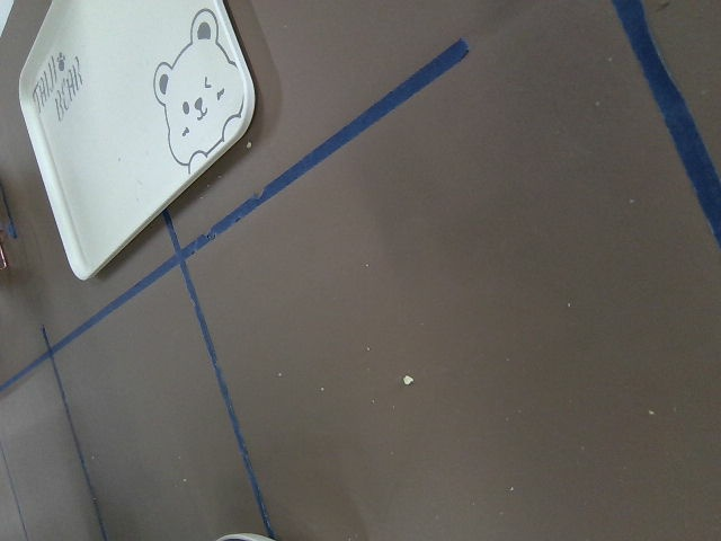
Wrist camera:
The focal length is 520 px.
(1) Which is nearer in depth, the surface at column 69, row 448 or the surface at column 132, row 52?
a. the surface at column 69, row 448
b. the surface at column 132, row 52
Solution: b
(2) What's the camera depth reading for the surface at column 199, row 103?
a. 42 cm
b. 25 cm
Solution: a
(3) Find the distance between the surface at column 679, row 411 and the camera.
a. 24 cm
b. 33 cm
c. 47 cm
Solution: a
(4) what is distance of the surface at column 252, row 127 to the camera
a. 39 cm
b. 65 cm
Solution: a
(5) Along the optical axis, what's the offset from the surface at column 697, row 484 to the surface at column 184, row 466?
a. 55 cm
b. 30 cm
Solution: b
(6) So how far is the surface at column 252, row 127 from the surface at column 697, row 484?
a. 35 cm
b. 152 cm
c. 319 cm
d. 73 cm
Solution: a
